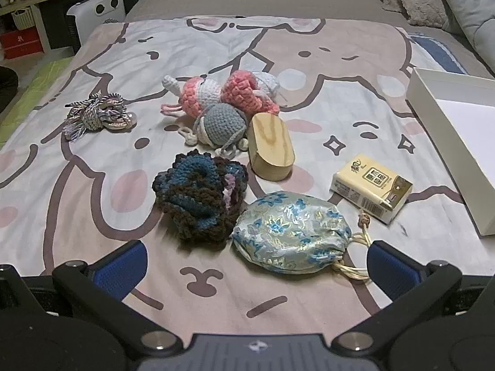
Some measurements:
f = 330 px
I'm about to grab the oval wooden box. How wide is it?
Answer:
0.050 m
Of the oval wooden box and the white heater, which lies nearer to the camera?
Answer:
The oval wooden box
Which is nearest the camera out of the blue floral drawstring pouch and the yellow tissue pack?
Answer:
The blue floral drawstring pouch
